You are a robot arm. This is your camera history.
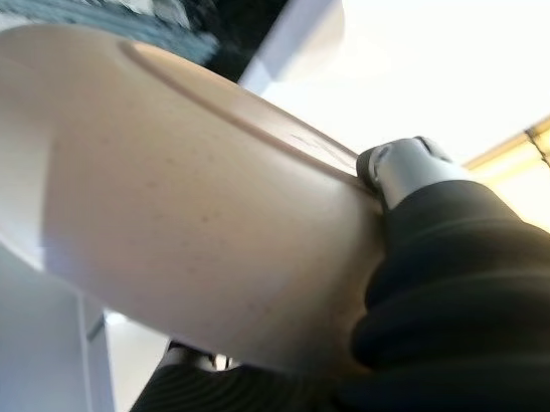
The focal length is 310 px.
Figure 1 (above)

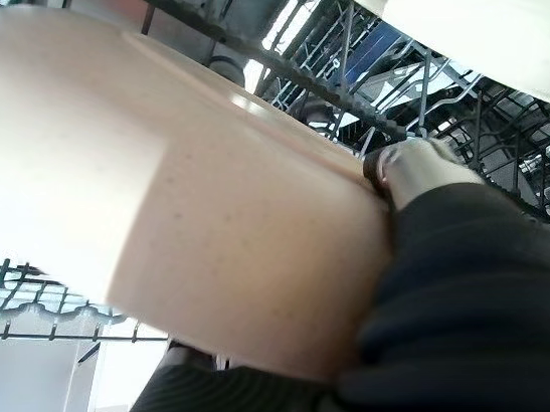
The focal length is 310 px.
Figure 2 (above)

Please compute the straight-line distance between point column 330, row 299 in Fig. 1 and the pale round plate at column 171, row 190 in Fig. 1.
4.4 centimetres
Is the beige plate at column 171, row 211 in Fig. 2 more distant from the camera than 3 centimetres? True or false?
true
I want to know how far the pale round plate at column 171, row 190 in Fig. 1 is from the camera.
6.8 centimetres
